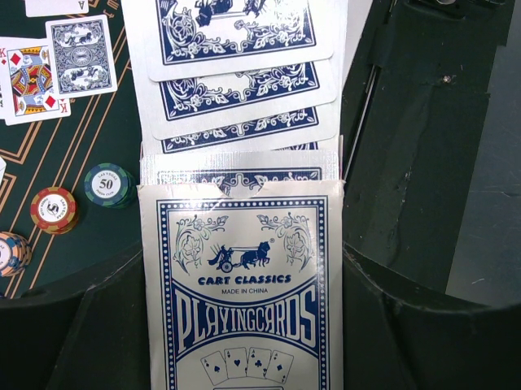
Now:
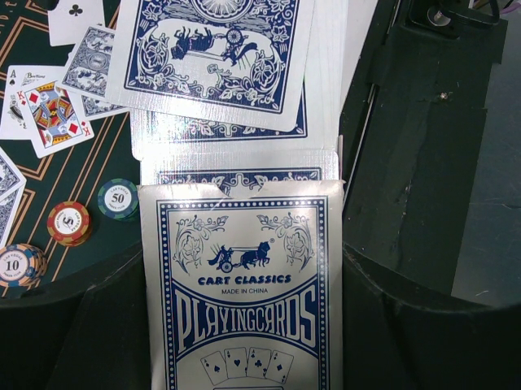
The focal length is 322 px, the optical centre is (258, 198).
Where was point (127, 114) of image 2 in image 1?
[114, 94]
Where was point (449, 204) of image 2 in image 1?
[449, 191]
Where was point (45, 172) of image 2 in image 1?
[27, 155]
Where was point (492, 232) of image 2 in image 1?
[490, 220]
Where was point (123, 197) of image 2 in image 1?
[111, 182]
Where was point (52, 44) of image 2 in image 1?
[29, 14]
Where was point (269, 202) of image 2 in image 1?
moved
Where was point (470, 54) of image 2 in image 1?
[475, 36]
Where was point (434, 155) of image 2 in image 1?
[435, 141]
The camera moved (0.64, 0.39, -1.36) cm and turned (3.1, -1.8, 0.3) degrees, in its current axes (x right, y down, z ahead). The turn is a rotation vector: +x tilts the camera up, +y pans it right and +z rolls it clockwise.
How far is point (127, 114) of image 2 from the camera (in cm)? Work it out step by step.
Same point in image 1: (114, 94)
Lens distortion: small
Corrected for the turn = (114, 94) rotated by (-3.1, 1.8, -0.3) degrees = (128, 115)
Parallax in x = 128 - 127 = 1 px, too small to triangulate
Depth by eye ≈ 35.5 cm
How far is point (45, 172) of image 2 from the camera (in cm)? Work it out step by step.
Same point in image 1: (27, 155)
Lens distortion: small
Corrected for the turn = (27, 155) rotated by (-3.1, 1.8, -0.3) degrees = (43, 175)
Parallax in y = 175 - 172 = 3 px, too small to triangulate
Depth by eye ≈ 33.8 cm
